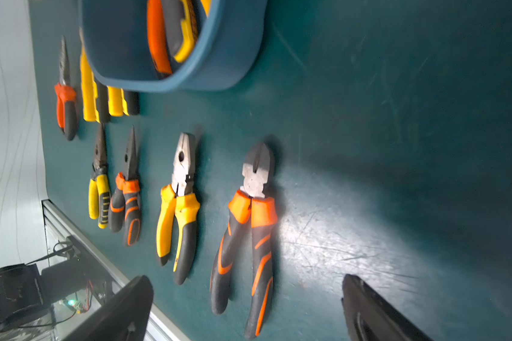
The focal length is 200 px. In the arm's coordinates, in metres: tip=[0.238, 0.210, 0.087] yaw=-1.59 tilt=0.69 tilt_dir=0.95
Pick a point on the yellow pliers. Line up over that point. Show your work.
Yellow pliers: at (179, 202)
Where the gripper would land: (299, 235)
Offset right in the image ≈ -0.117 m
Offset up in the image ≈ 0.013 m
Image right, in the arm's axes = (cos(yaw), sin(yaw)) = (cos(-1.59), sin(-1.59)) = (-0.019, -1.000)
Image up, in the arm's axes = (-sin(yaw), cos(yaw)) = (1.000, -0.019)
Move = offset right · image right + offset up · image up = -0.117 · (-0.019, -1.000) + 0.013 · (1.000, -0.019) = (0.015, 0.117) m
Target = tip + move = (0.238, 0.210) + (0.015, 0.117) = (0.253, 0.327) m
Length of the move = √(0.015² + 0.117²) = 0.118 m
Already lined up (within 0.02 m)? 0.118 ≥ 0.02, so no
